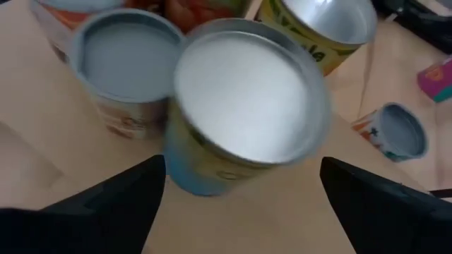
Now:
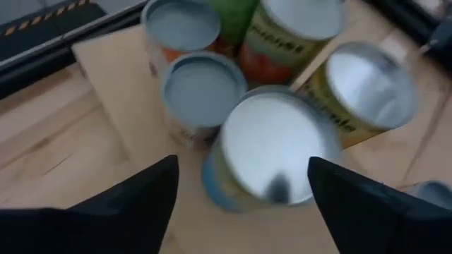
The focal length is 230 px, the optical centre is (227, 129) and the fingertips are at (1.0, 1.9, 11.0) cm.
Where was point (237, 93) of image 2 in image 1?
[178, 48]
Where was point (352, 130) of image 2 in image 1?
[321, 57]
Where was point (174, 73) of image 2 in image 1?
[87, 44]
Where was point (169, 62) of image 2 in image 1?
[73, 28]
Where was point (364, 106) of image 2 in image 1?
[327, 28]
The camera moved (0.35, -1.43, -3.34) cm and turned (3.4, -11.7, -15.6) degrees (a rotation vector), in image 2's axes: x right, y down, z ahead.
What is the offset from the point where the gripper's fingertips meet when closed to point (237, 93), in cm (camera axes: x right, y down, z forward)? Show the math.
In image 1: (178, 48)
Lens distortion: small
Corrected for the turn = (178, 48) rotated by (-3.4, 11.7, 15.6) degrees = (246, 60)
Disparity in y = 60 - 93 = -33 px
Pixels from centre = 60 - 129 = -69 px
Depth = (focal length · move down - pixels from centre · move ahead) / disparity = (230 · (-1.43) - (-69) · (-3.34)) / (-33) = (-328.9 - 230.46) / (-33) = -559.36 / (-33) = 17.0 cm
Right of the camera = (x - centre x) · depth / focal length = (237 - 227) · 17.0 / 230 = 0.7 cm
Down from the camera = (y - centre y) · depth / focal length = (93 - 129) · 17.0 / 230 = -2.7 cm
From the fingertips = (right, down, depth) - fingertips = (0.7, -2.7, 17.0) - (1.0, 1.9, 11.0) = (-0.3, -4.6, 6.0) cm
Between the fingers? no
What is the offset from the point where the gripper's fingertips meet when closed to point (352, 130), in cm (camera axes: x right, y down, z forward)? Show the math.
In image 1: (321, 57)
Lens distortion: small
Corrected for the turn = (321, 57) rotated by (-3.4, 11.7, 15.6) degrees = (396, 101)
Disparity in x = 396 - 352 = 44 px
Pixels from centre = 396 - 227 = 169 px
Depth = (focal length · move right - pixels from centre · move ahead) / disparity = (230 · 0.35 - 169 · (-3.34)) / 44 = (80.5 - (-564.46)) / 44 = 644.96 / 44 = 14.7 cm
Right of the camera = (x - centre x) · depth / focal length = (352 - 227) · 14.7 / 230 = 8.0 cm
Down from the camera = (y - centre y) · depth / focal length = (130 - 129) · 14.7 / 230 = 0.1 cm
From the fingertips = (right, down, depth) - fingertips = (8.0, 0.1, 14.7) - (1.0, 1.9, 11.0) = (7.0, -1.8, 3.7) cm
Between the fingers? no
